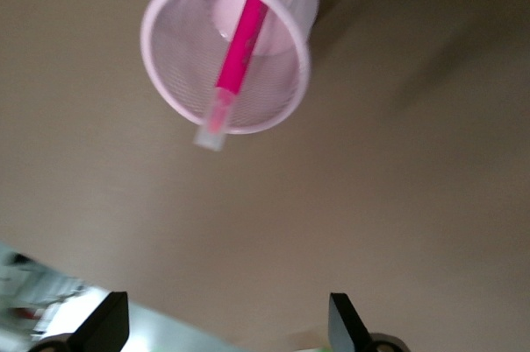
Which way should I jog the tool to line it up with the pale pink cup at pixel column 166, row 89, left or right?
Left
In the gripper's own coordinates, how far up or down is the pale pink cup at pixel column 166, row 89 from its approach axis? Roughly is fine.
10 centimetres up
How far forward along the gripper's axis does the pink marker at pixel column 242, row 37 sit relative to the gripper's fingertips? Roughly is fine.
4 centimetres
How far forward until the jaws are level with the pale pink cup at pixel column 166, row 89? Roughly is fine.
3 centimetres
